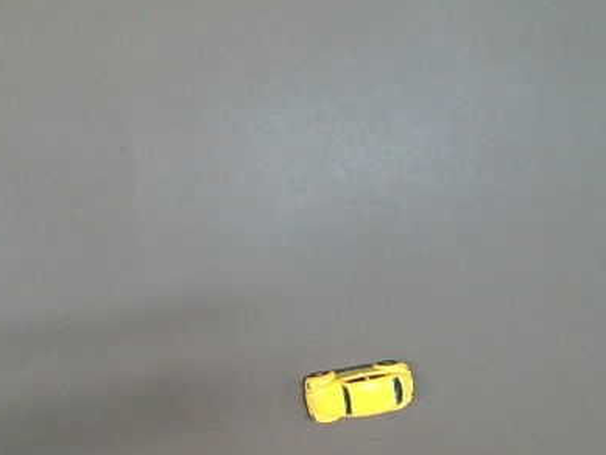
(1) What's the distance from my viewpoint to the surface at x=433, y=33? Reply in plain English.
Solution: 0.607 meters.
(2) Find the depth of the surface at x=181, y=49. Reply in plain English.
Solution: I'd estimate 0.587 meters.
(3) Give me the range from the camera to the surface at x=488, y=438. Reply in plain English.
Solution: About 0.618 meters from the camera.
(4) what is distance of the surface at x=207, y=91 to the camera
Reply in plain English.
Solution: Roughly 0.589 meters.
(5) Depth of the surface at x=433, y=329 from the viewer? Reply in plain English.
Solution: 0.612 meters, roughly.
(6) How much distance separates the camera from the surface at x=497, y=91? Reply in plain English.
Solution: Around 0.613 meters.
